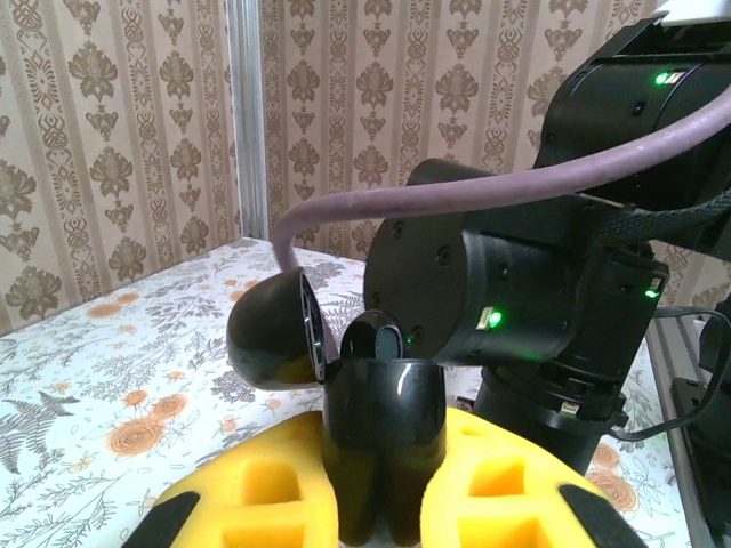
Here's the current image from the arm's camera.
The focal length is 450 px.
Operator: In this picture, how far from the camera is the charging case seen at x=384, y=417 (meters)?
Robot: I'd say 0.065 m.
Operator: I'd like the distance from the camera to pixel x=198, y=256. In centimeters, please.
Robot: Pixel x=198, y=256 sits about 78.3 cm away.
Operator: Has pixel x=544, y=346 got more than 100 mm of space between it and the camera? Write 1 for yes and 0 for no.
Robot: 1
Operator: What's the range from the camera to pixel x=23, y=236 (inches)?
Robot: About 21.9 in.
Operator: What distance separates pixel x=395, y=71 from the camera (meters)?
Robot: Somewhere near 0.719 m.
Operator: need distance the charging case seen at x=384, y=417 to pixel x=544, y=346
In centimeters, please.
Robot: Close to 10.6 cm.
